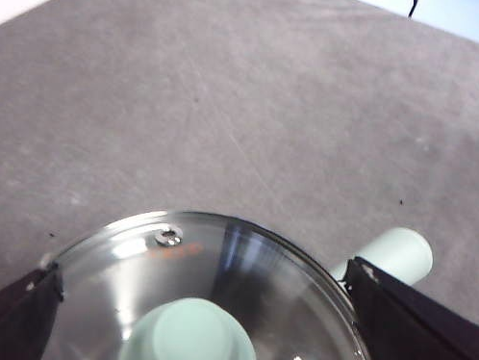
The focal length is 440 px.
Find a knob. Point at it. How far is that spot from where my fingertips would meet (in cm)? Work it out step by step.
Where the fingertips would meet: pixel (208, 272), depth ≈ 12.3 cm
Knob: pixel (187, 352), depth ≈ 13.4 cm
Ahead = object depth − fingertip depth = 13.4 − 12.3 = 1.1 cm
Right of the fingertips ≈ -0.7 cm
Down from the fingertips ≈ 2.7 cm
Distance = √(ahead² + right² + down²) = √(1.1² + (-0.7)² + 2.7²) = 3.0 cm
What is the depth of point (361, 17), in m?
0.666
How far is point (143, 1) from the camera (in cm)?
64.4
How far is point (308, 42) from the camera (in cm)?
60.7
